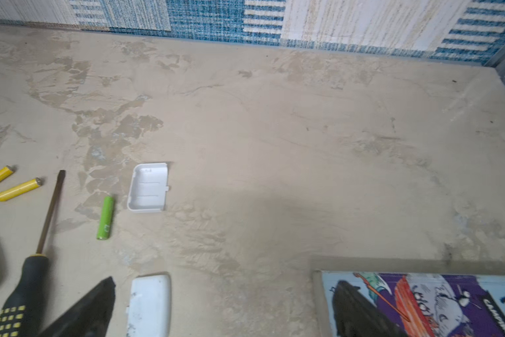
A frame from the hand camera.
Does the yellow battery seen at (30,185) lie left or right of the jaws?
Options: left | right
left
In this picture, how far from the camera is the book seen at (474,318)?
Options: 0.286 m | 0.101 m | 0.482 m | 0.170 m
0.170 m
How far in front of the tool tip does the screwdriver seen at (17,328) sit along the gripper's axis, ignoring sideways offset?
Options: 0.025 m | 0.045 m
0.045 m
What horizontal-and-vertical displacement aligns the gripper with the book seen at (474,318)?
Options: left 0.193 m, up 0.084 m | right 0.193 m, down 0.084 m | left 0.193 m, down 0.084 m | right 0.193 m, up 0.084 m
right 0.193 m, down 0.084 m
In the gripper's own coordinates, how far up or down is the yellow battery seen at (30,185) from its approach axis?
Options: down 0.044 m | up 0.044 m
down 0.044 m
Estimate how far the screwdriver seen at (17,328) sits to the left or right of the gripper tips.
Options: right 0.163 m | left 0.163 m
left 0.163 m
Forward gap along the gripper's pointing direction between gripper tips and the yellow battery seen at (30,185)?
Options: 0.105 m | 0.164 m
0.164 m
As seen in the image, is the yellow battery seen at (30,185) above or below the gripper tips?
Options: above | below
above
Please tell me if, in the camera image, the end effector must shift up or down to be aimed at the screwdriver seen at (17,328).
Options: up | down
down
